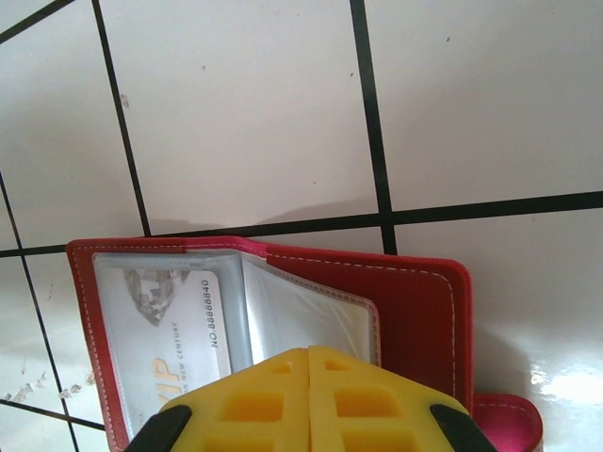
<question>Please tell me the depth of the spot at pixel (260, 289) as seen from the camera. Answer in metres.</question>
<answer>0.124 metres</answer>
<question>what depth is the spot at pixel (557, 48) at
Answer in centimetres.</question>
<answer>8.4 centimetres</answer>
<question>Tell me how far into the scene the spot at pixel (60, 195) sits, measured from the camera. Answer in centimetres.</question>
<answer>17.4 centimetres</answer>
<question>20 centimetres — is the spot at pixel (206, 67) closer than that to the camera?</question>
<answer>yes</answer>
